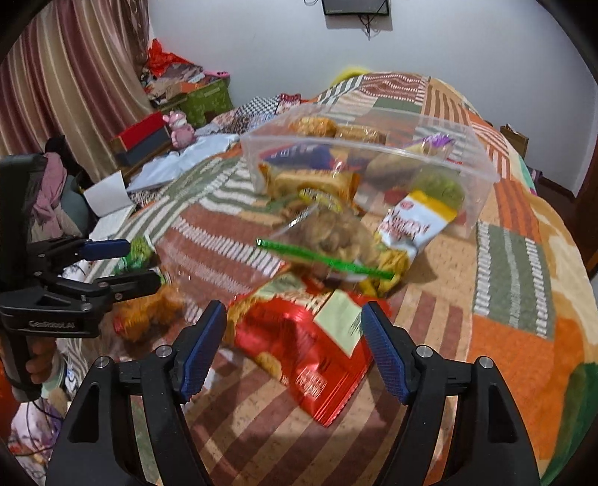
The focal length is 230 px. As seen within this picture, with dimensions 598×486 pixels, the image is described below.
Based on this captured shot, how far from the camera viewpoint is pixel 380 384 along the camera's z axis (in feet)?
0.34

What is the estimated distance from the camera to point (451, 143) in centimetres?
14.8

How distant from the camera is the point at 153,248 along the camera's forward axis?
21.9 cm

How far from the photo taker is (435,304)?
13.7 centimetres

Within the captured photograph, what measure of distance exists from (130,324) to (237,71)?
1903mm

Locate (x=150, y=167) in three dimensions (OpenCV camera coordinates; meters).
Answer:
(-0.579, -0.328, 0.772)

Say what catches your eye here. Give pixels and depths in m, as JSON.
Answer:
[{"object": "red packet", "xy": [299, 347], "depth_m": 0.105}]

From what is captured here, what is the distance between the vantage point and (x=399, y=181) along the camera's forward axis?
0.18m

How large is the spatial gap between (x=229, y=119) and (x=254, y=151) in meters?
0.98

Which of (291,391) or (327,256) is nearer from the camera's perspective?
(291,391)

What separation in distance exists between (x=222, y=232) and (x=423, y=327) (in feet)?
0.67

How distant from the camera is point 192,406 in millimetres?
99

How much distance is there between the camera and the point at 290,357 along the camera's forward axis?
0.355 feet

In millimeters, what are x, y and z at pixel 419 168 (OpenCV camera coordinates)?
(103, -65, 159)

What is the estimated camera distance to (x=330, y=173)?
7.81 inches

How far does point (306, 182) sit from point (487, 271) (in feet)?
0.59

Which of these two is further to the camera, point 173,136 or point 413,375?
point 173,136
